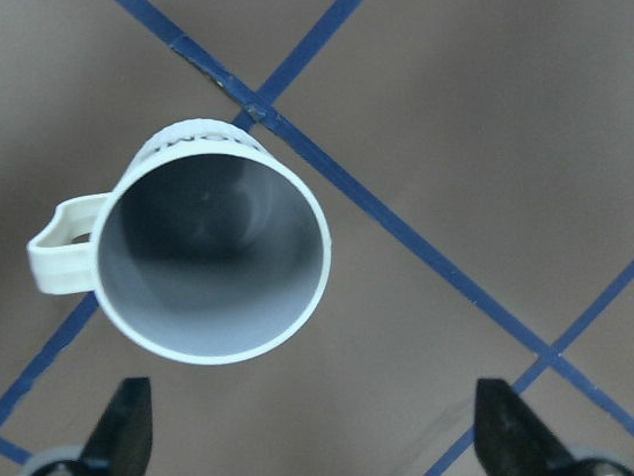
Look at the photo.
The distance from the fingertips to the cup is 5.2 in.
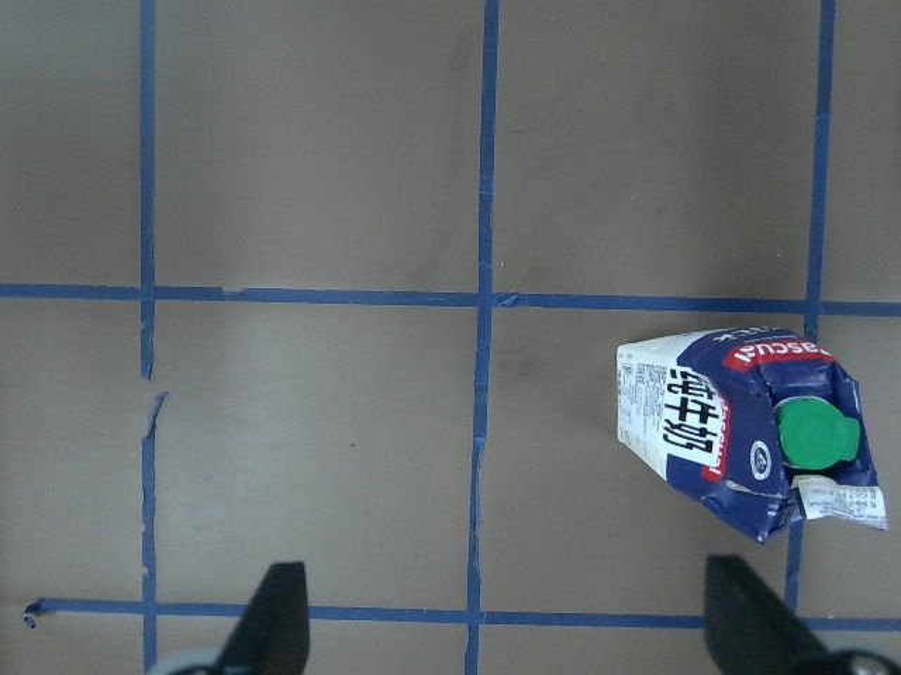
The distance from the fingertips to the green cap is 7.7 in.
